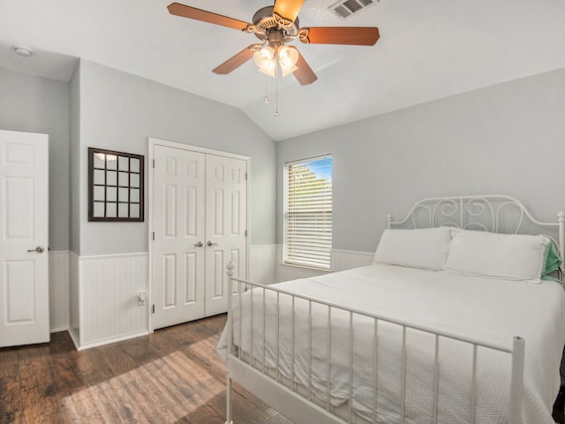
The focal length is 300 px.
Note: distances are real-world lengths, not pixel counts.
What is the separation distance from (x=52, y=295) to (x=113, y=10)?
2.85m

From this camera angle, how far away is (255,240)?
440 centimetres

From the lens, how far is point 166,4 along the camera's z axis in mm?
2205

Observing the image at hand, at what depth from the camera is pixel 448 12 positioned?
2.15 metres

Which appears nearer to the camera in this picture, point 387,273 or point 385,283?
point 385,283

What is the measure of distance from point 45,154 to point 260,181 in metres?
2.45

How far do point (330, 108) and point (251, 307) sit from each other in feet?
8.74

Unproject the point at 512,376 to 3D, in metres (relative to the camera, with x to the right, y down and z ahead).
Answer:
(0.65, 0.46, 0.83)

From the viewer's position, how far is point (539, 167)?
7.75 feet

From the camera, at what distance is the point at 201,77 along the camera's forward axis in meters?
3.32

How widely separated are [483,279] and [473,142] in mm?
1282

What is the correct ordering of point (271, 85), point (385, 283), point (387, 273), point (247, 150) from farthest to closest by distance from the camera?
point (247, 150) > point (271, 85) > point (387, 273) > point (385, 283)

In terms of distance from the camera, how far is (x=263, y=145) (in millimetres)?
4497

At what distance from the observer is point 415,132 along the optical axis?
3.11 meters

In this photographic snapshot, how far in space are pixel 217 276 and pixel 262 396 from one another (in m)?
2.38

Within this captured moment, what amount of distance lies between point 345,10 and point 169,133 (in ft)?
7.47

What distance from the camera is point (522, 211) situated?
2.43 metres

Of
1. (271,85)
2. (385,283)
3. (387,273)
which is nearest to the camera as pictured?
(385,283)

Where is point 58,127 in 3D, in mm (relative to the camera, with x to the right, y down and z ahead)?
(-2430, -915, 3374)

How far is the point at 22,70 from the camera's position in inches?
125

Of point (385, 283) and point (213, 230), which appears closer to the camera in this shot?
point (385, 283)

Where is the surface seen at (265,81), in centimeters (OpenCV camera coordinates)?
(-18, -145, 338)
